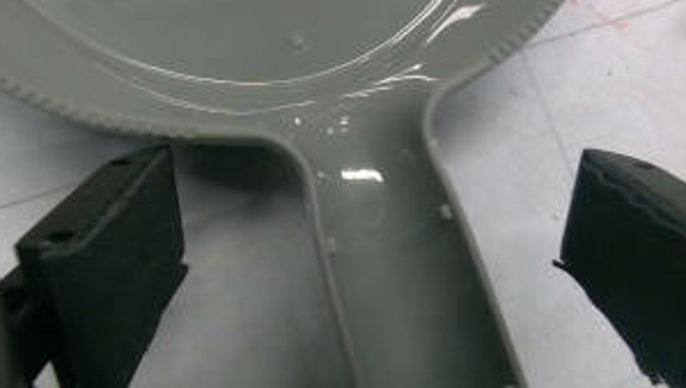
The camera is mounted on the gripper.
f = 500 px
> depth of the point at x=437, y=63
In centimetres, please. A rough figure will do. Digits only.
11
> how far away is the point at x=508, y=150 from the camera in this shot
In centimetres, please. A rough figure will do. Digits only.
13
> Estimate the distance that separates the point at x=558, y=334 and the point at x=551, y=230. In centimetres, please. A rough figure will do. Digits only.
3
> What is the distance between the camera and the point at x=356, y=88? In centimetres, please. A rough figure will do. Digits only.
11
